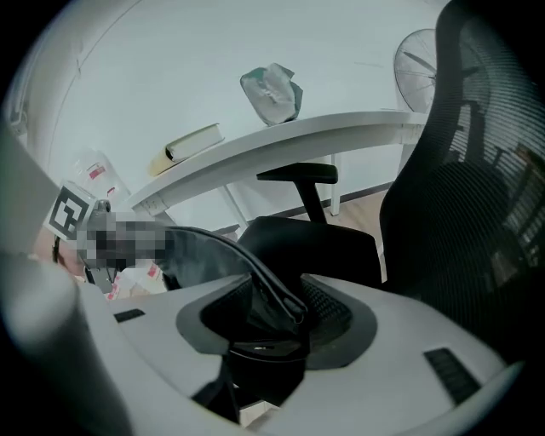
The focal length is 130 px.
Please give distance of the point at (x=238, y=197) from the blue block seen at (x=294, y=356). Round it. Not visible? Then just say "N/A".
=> N/A
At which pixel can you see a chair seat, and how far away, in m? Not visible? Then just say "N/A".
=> (x=320, y=238), 0.39 metres
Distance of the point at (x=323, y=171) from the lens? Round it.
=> around 0.32 metres
